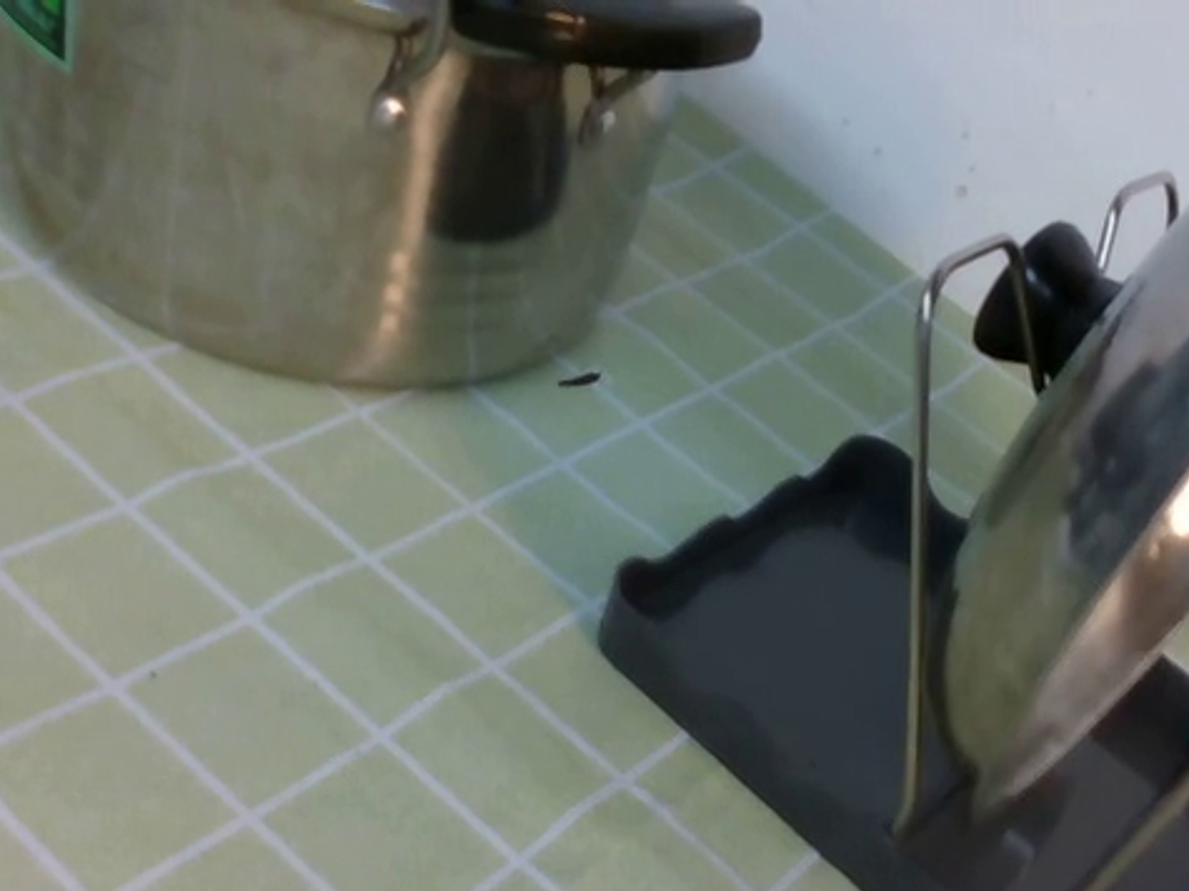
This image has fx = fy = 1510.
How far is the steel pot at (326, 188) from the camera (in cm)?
44.6
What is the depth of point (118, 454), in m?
0.423
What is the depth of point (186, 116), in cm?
39.6
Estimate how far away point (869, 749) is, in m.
0.445
